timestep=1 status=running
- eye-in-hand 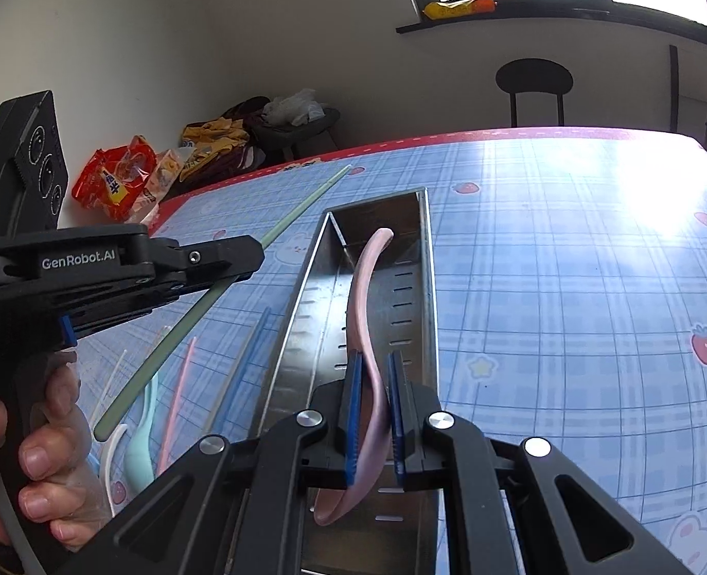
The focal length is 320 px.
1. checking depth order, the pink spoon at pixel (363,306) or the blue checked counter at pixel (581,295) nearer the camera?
the pink spoon
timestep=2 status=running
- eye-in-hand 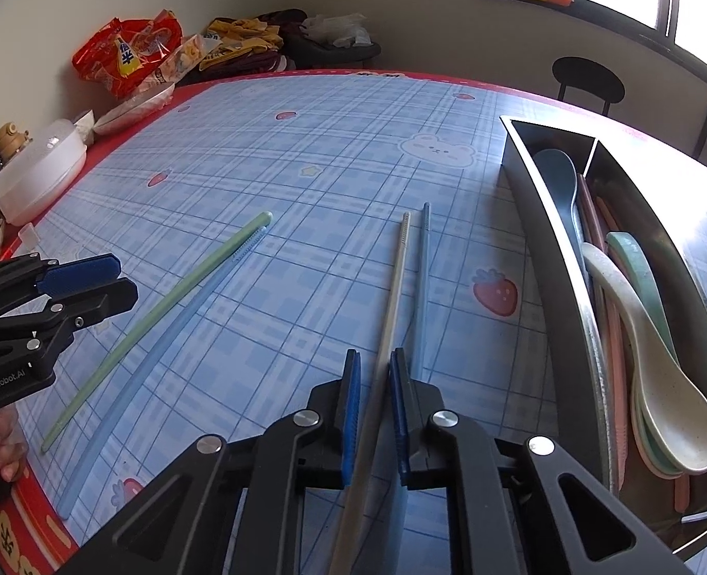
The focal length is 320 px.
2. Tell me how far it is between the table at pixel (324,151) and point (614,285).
approx. 23.8 cm
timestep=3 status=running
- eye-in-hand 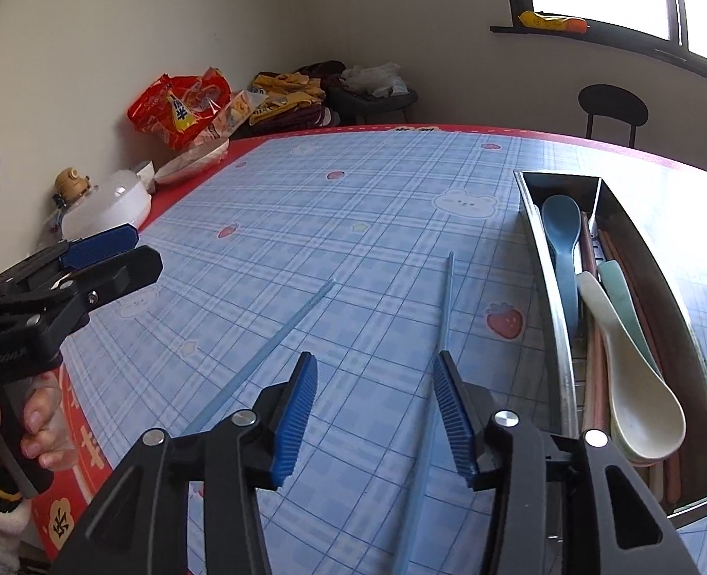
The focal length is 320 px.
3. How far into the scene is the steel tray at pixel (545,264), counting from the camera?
approx. 15.9 cm
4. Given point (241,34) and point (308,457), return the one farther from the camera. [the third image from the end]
point (241,34)
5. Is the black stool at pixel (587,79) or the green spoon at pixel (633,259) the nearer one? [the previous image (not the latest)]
the green spoon
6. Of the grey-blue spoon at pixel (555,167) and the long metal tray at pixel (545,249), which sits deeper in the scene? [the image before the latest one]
the grey-blue spoon
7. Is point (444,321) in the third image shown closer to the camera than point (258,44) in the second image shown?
yes
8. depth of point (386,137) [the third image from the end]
approx. 116.2 cm
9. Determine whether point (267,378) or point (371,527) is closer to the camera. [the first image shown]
point (371,527)
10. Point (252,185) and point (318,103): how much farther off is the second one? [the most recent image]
approx. 40.1 cm
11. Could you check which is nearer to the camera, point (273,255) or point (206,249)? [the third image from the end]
point (206,249)
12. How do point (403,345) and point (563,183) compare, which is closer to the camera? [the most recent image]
point (403,345)
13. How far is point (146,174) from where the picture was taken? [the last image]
approx. 58.0 cm
